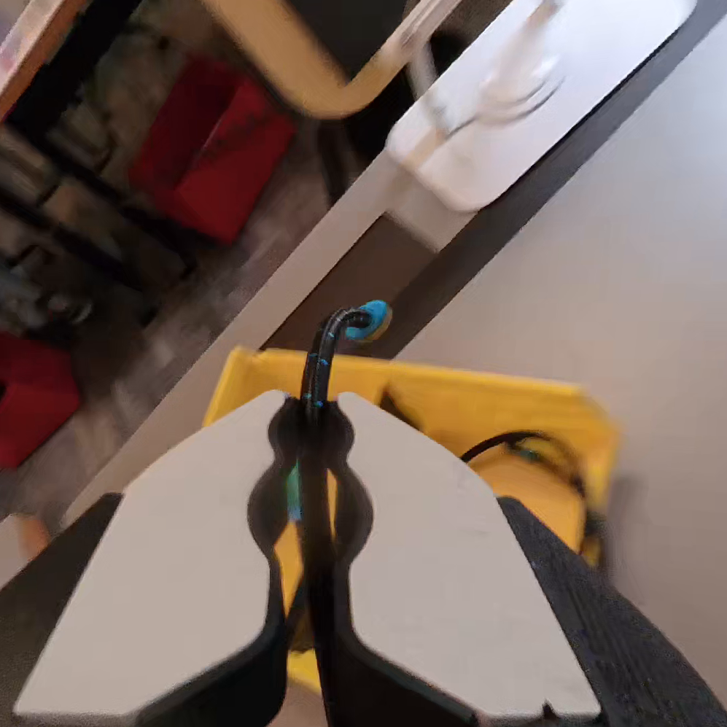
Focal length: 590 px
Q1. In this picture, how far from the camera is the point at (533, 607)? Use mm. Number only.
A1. 75

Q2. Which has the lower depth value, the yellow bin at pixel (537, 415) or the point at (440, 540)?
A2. point at (440, 540)

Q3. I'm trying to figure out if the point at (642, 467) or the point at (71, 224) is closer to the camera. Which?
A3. point at (642, 467)

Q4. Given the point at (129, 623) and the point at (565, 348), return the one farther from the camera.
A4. point at (565, 348)

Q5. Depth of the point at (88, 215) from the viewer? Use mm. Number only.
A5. 2481

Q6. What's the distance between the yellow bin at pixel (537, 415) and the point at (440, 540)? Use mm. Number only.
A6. 313

